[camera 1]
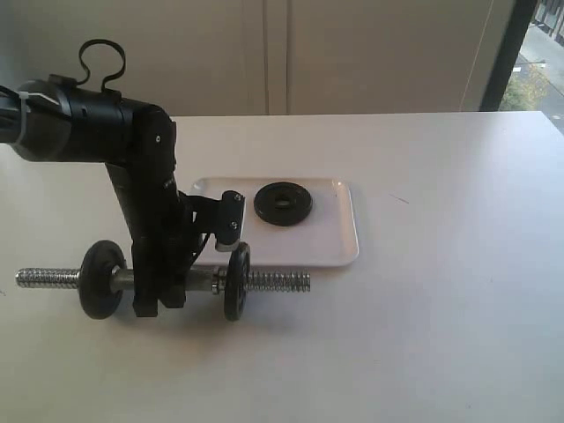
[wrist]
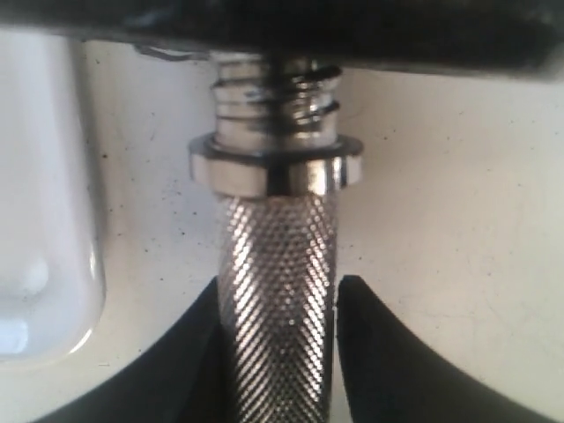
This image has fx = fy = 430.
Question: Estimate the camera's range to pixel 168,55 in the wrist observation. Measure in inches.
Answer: Around 4.9 inches

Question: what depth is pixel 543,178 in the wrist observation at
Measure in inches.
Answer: Around 5.2 inches

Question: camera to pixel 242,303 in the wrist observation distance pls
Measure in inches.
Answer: Around 3.3 inches

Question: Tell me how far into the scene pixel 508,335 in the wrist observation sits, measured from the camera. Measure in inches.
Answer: Around 5.9 inches

